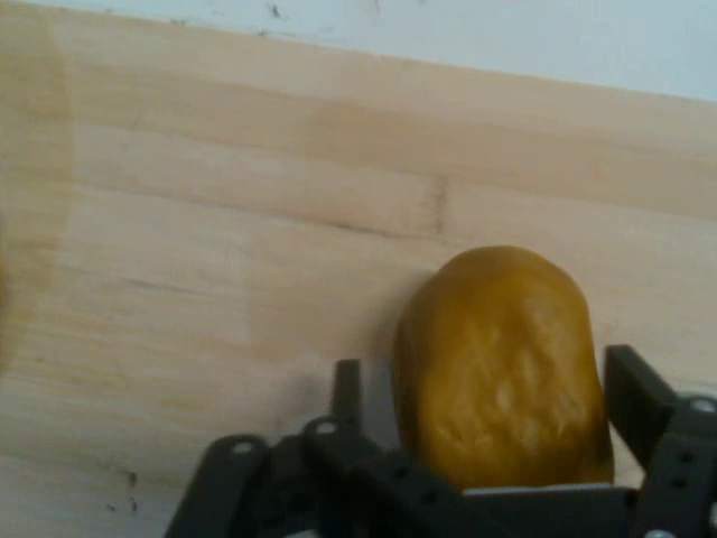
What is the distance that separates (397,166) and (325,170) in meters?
0.026

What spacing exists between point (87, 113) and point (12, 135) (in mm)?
28

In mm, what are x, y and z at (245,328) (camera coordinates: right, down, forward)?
(-39, 21, 232)

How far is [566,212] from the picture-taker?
0.243 m

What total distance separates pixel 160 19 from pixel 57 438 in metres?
0.166

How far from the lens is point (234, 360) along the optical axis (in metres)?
0.229

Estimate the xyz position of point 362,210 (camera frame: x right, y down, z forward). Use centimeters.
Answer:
(0.1, -2.1, 24.3)

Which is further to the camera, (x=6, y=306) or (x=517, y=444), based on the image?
(x=6, y=306)

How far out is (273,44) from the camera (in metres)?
0.262

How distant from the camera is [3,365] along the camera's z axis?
22.8 cm

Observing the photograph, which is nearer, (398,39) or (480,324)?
(480,324)

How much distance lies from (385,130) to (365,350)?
3.25 inches

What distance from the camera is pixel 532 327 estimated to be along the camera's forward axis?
171mm

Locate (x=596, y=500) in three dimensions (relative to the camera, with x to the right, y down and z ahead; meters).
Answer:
(0.038, 0.038, 0.110)

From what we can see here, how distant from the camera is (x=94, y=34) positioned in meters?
0.263

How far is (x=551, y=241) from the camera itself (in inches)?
9.43

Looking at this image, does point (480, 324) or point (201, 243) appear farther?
point (201, 243)

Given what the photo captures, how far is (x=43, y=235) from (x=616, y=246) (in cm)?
20.1

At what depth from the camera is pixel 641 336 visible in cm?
23.1

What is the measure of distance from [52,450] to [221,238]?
8.8cm

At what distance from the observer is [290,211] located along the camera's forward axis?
0.243 metres
